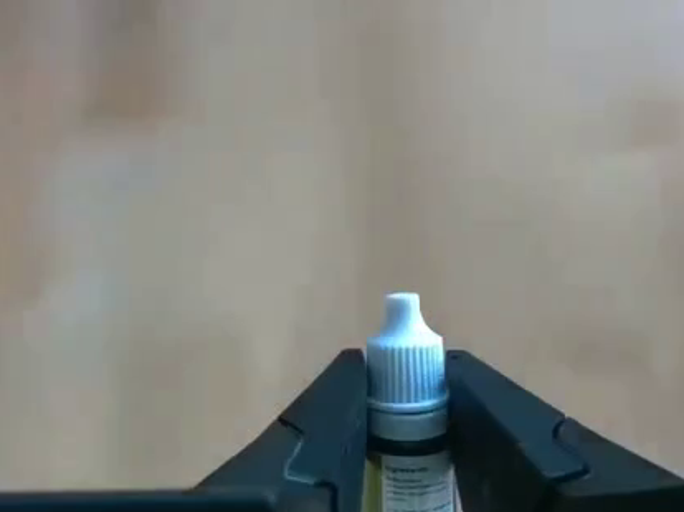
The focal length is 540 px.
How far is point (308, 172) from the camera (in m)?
0.165
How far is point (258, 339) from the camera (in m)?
0.163
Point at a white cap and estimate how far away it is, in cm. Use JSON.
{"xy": [405, 349], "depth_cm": 9.3}
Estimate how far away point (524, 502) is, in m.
0.065
